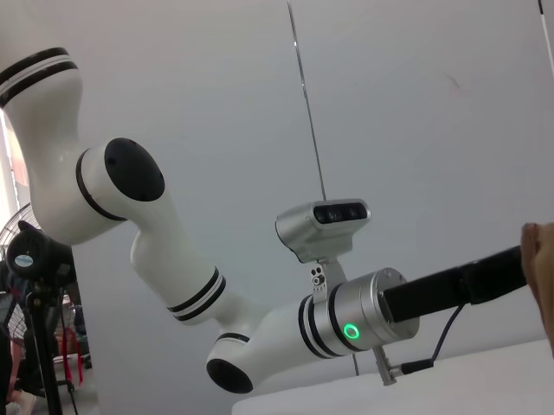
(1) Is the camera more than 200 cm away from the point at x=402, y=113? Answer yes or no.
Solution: no
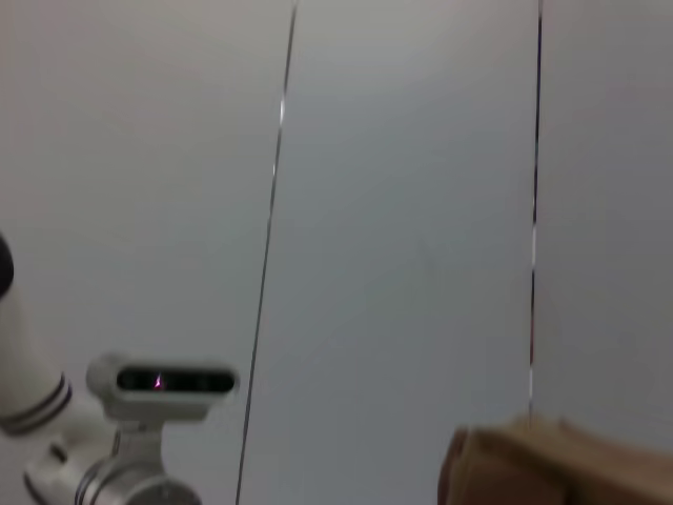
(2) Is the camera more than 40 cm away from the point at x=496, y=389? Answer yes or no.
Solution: yes
